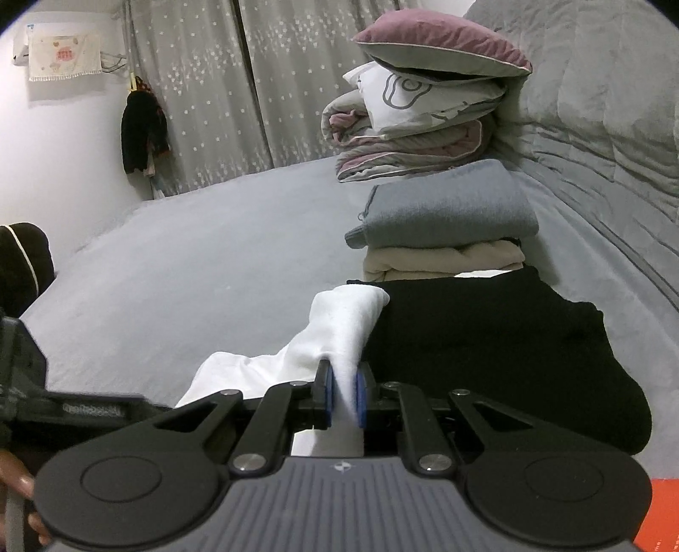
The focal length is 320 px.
(1) Can you tell if the curtains at (238, 85) is closer to the camera than the black garment at (501, 340)? (Y/N)
Solution: N
(2) I want to know how far pixel (120, 285) is from the camera. [centimetres] Tell me briefly.
Solution: About 59.1 cm.
(3) what is distance of the grey bed at (204, 263) to the camera
[centimetres] Tell me briefly.
Solution: Depth: 57.0 cm.
(4) how far between pixel (533, 92) and the curtains at (238, 85)
[centimetres] Tell me briefly.
Solution: Just about 238.1 cm.
(5) How much distance separates the camera from pixel (559, 180) in centimetres? Tell me briefly.
Solution: 45.0 cm.
(6) distance from camera to pixel (201, 251) in centimetres? Answer in a sentence.
Solution: I'd estimate 63.6 cm.
